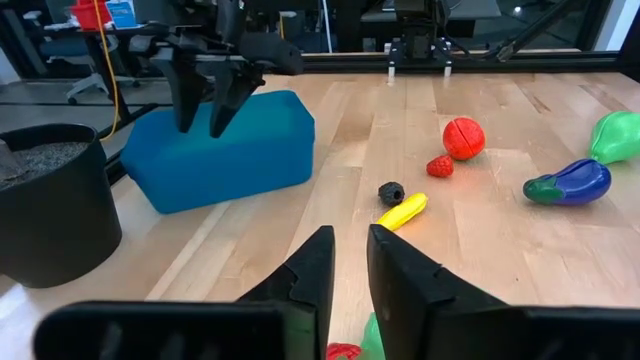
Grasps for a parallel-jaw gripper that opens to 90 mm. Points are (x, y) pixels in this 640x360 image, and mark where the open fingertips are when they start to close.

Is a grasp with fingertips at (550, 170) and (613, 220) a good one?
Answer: Yes

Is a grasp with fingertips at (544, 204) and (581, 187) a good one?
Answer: No

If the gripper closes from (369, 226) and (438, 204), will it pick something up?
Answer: Yes

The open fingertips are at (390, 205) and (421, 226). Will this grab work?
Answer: No

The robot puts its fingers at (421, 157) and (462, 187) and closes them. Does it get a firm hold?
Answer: Yes

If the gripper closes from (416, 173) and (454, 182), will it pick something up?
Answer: No

